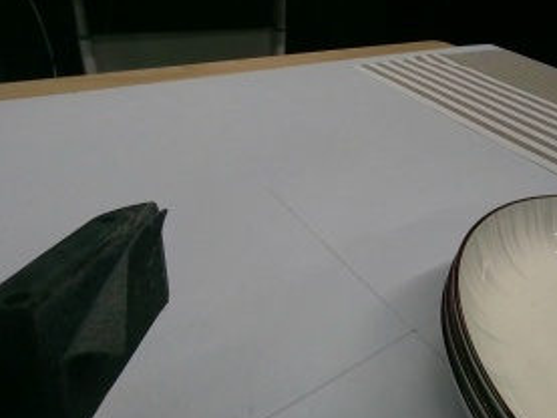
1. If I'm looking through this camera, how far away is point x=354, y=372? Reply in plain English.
Estimated at 7.2 inches.
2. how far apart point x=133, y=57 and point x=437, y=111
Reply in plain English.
It comes to 57.0 inches.
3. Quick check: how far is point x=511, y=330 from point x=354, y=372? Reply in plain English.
Roughly 2.9 inches.
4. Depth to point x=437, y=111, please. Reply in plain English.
Close to 16.4 inches.
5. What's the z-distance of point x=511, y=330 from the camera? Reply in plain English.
It's roughly 7.3 inches from the lens.
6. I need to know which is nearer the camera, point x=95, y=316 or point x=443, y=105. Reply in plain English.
Should be point x=95, y=316.
